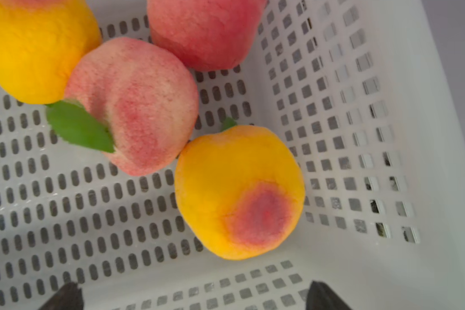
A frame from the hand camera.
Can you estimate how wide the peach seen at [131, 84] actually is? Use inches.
Around 2 in across.

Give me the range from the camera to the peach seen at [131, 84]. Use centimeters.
The depth is 14 cm.

